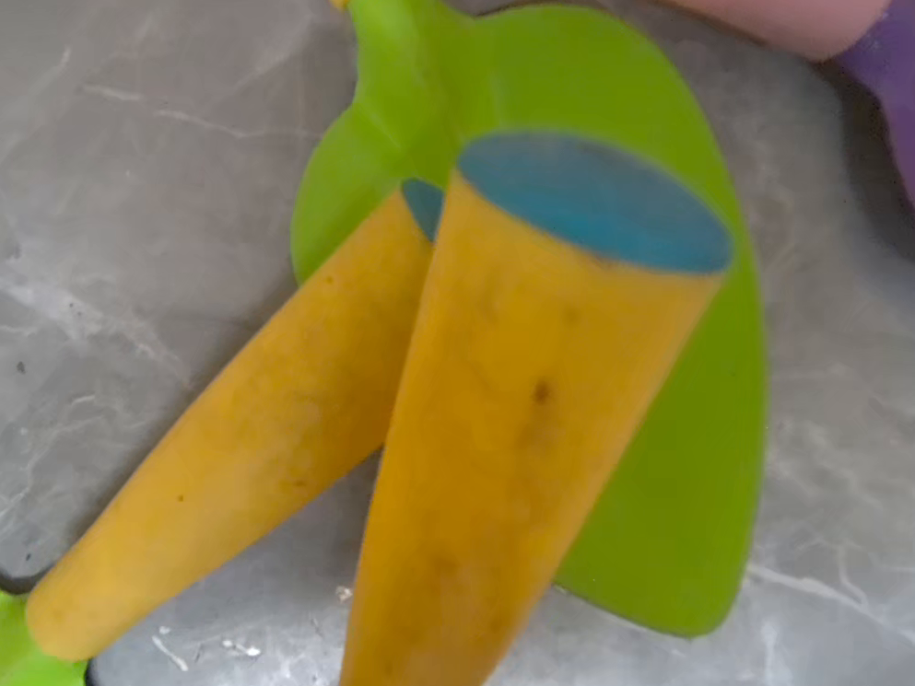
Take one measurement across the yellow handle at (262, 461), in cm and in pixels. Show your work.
True size ≈ 2.3 cm
Edge pixels: (197, 399), (306, 502)
Apparent size = √((306 − 197)² + (502 − 399)²) = 150 px
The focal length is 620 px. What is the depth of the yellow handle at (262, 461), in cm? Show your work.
Distance = focal length × true size / apparent size = 620 × 2.3 / 150 = 9.5 cm
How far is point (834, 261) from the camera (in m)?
0.11
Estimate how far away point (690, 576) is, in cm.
10.3
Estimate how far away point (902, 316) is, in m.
0.11
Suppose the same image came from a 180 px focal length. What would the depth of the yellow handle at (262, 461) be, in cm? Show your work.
Distance = focal length × true size / apparent size = 180 × 2.3 / 150 = 2.8 cm
